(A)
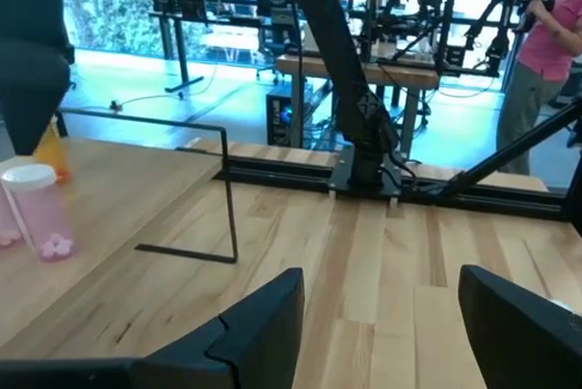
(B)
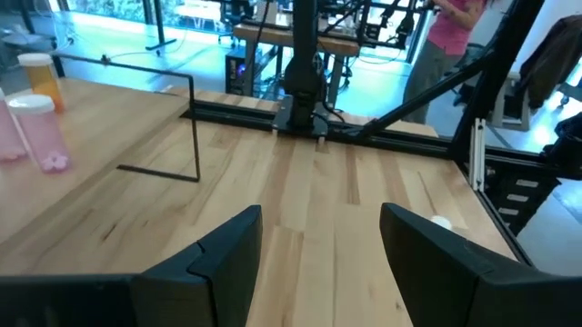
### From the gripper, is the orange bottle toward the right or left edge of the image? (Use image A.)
left

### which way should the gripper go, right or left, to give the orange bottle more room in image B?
right

